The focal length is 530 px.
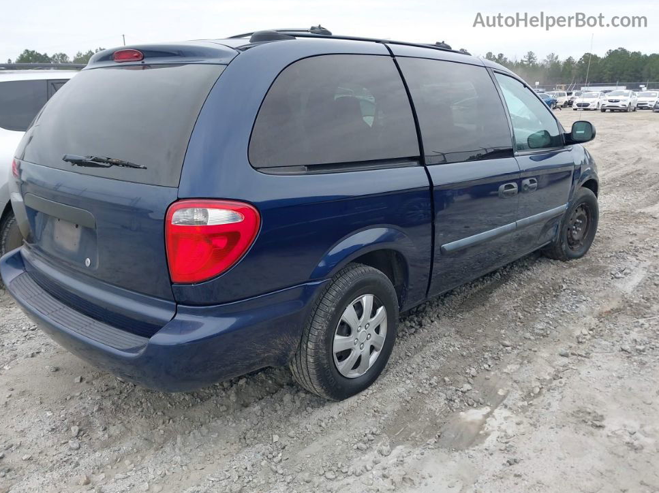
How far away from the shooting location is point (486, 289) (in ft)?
14.6

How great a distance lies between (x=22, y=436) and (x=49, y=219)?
108 centimetres

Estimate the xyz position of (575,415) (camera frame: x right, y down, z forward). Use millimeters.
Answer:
(1275, 878, 2764)

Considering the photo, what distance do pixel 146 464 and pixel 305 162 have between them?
5.18 ft

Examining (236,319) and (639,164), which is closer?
(236,319)

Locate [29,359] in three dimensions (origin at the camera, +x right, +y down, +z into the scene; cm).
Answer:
(-188, 71, 330)

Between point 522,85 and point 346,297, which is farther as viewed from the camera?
point 522,85

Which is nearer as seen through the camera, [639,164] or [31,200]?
[31,200]

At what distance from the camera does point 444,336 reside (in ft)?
12.0

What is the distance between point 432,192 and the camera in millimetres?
3037

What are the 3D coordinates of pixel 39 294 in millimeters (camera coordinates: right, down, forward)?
(-1514, 251, 2754)

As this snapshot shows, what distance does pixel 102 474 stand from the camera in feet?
7.79

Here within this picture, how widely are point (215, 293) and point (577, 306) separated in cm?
311

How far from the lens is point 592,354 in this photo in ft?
11.1

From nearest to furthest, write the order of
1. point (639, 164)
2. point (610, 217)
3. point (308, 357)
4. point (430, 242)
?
point (308, 357) < point (430, 242) < point (610, 217) < point (639, 164)

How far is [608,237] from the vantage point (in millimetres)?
5905

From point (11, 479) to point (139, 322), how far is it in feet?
2.99

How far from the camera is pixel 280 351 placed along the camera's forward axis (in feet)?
8.16

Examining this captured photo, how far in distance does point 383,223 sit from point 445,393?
1.04 metres

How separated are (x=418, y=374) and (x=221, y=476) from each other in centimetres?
133

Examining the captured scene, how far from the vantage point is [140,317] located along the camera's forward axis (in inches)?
88.8

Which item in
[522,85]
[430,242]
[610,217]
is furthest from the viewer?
[610,217]

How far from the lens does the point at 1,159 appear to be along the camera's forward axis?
4067mm
